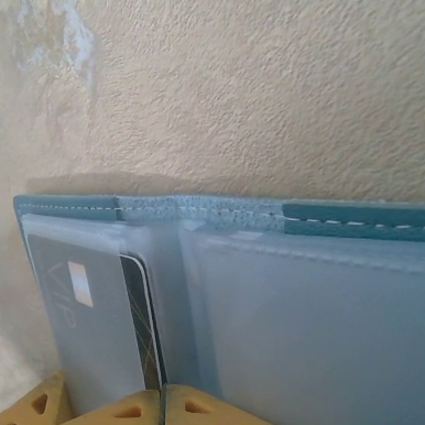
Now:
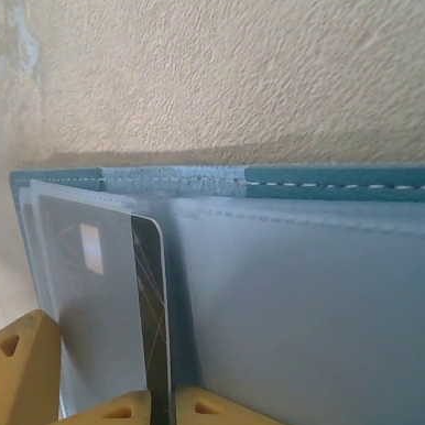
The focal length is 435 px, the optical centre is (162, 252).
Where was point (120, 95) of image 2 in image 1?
[207, 103]
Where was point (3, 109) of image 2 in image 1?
[36, 107]
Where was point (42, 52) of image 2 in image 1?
[97, 45]
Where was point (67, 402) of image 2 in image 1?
out of view
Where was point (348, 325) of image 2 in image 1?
out of view
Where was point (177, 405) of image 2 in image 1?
on the gripper
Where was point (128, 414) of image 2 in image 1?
on the gripper
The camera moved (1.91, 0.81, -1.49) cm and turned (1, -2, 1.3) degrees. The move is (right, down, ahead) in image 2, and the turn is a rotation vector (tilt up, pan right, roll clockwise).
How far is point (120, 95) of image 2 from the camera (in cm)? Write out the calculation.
In image 1: (207, 103)
Lens distortion: small
Corrected for the turn = (207, 103) rotated by (-1, 2, -1.3) degrees = (219, 110)
Parallax in x = 219 − 120 = 99 px
Pixels from centre = 219 − 162 = 57 px
Depth = (focal length × move right − pixels from centre × move ahead) / parallax = (435 × 1.91 − 57 × (-1.49)) / 99 = (830.85 − (-84.93)) / 99 = 915.78 / 99 = 9.3 cm
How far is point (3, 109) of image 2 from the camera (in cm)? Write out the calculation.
In image 1: (36, 107)
Lens distortion: small
Corrected for the turn = (36, 107) rotated by (-1, 2, -1.3) degrees = (50, 119)
Parallax in x = 50 − 3 = 47 px
Pixels from centre = 50 − 162 = -112 px
Depth = (focal length × move right − pixels from centre × move ahead) / parallax = (435 × 1.91 − (-112) × (-1.49)) / 47 = (830.85 − 166.88) / 47 = 663.97 / 47 = 14.1 cm
